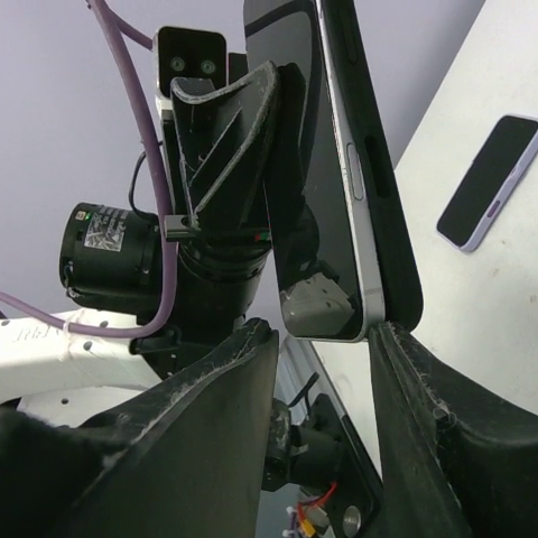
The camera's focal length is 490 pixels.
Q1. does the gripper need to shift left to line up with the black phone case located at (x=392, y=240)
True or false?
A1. False.

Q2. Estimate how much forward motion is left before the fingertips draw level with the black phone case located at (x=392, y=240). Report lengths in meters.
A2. 0.020

